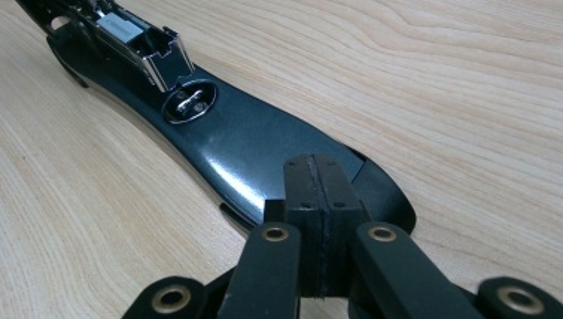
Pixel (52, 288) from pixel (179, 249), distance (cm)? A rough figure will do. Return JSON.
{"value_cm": 5}
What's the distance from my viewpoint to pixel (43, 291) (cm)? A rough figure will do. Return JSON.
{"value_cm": 13}
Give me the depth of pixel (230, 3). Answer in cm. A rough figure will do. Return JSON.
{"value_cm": 23}
